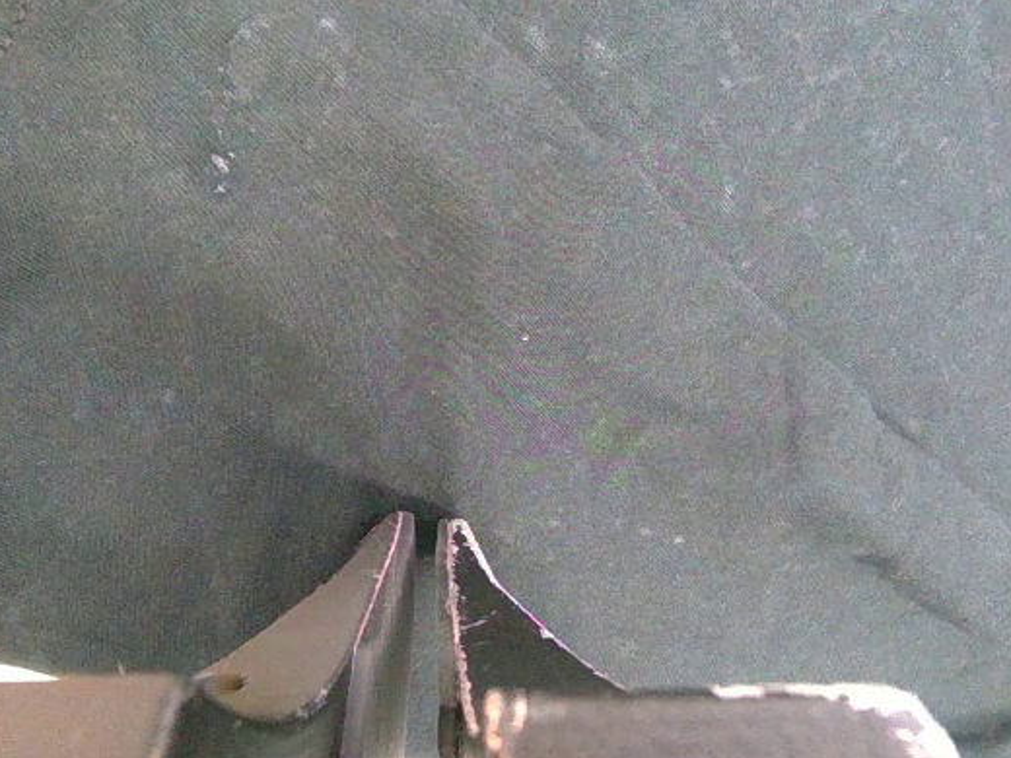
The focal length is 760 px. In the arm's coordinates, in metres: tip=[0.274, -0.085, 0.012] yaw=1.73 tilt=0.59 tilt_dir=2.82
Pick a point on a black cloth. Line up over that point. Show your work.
Black cloth: pixel (650, 257)
Going straight down, the gripper lands at: (418, 524)
Error right in the image ≈ 0.048 m
Error up in the image ≈ 0.052 m
Image right, in the arm's axes = (cos(yaw), sin(yaw)) = (cos(1.73), sin(1.73)) = (-0.159, 0.987)
Image up, in the arm's axes = (-sin(yaw), cos(yaw)) = (-0.987, -0.159)
Move = error right × image right + error up × image up = 0.048 × (-0.159, 0.987) + 0.052 × (-0.987, -0.159) = (-0.059, 0.039) m
Target = tip + move = (0.274, -0.085) + (-0.059, 0.039) = (0.215, -0.046) m
Distance to move = √((-0.059)² + 0.039²) = 0.071 m
Lined up before the move (within 0.02 m)? 0.071 ≥ 0.02, so no
